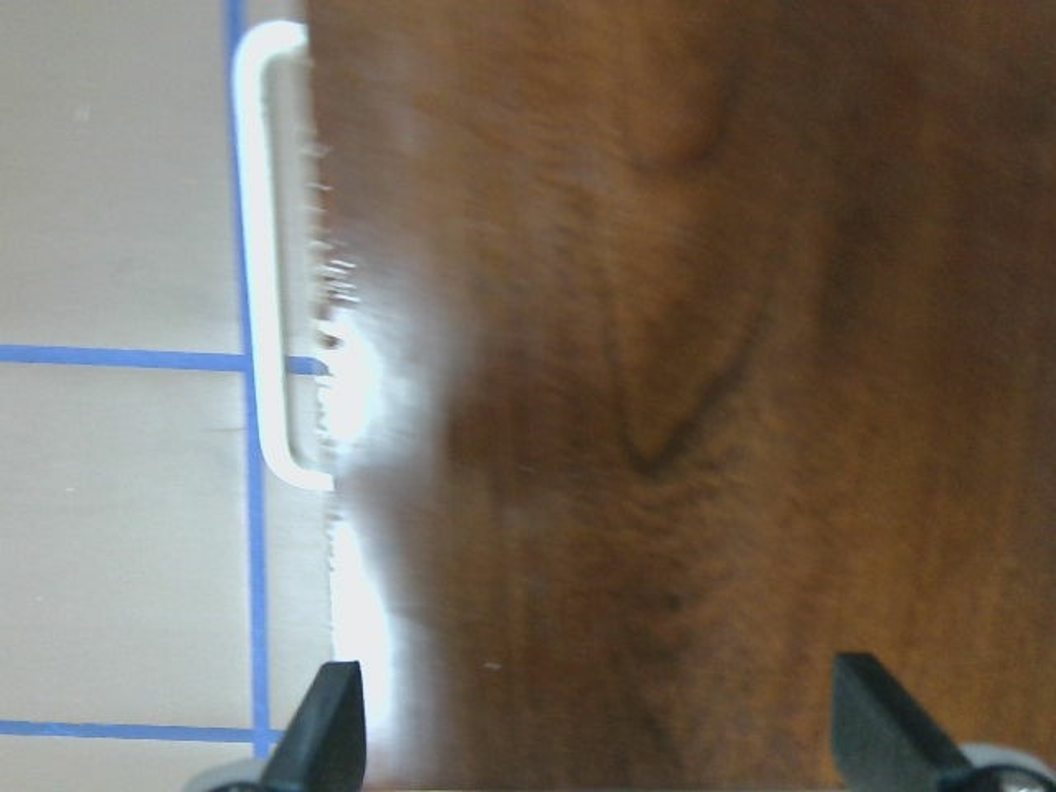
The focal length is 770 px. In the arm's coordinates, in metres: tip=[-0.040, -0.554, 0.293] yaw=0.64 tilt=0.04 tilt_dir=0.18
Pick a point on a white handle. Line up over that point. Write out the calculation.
White handle: pixel (273, 248)
Spot straight below the gripper: (562, 544)
Error right in the picture ≈ -0.148 m
Error up in the picture ≈ 0.108 m
Picture right, in the arm's axes = (cos(yaw), sin(yaw)) = (cos(0.64), sin(0.64)) = (0.802, 0.597)
Picture up, in the arm's axes = (-sin(yaw), cos(yaw)) = (-0.597, 0.802)
Move = error right × picture right + error up × picture up = -0.148 × (0.802, 0.597) + 0.108 × (-0.597, 0.802) = (-0.183, -0.002) m
Target = tip + move = (-0.040, -0.554) + (-0.183, -0.002) = (-0.223, -0.556) m
Distance to move = √((-0.183)² + (-0.002)²) = 0.183 m
Lined up before moving (within 0.02 m)? 0.183 ≥ 0.02, so no
